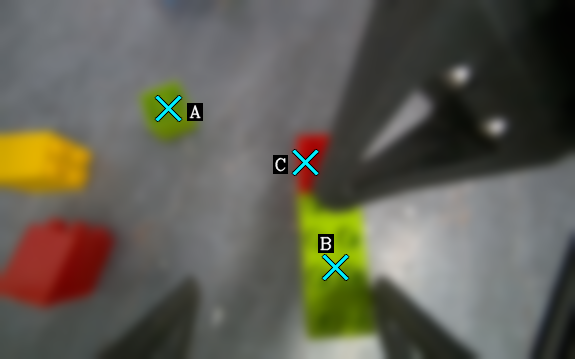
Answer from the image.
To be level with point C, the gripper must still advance 4.3 cm.
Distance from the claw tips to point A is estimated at 16.0 cm.
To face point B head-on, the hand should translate 2.4 cm right and 1.0 cm up.
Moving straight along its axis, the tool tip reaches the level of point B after 0.6 cm.
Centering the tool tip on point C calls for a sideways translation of 1.1 cm right.
